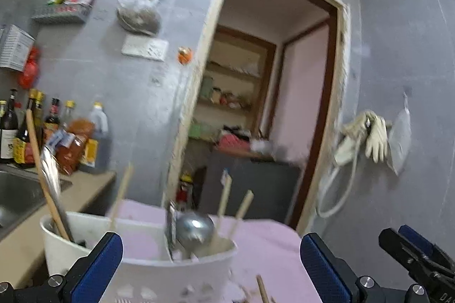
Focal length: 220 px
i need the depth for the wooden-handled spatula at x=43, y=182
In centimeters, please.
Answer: Estimated at 16.6 cm.
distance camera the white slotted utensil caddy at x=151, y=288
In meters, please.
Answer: Depth: 0.155 m.
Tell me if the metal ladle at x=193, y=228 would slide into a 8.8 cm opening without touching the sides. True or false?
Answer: True.
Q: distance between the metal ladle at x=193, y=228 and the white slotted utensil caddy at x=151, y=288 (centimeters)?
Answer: Looks like 8.6 cm.
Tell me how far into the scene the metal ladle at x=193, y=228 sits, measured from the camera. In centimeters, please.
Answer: Depth: 22.7 cm.
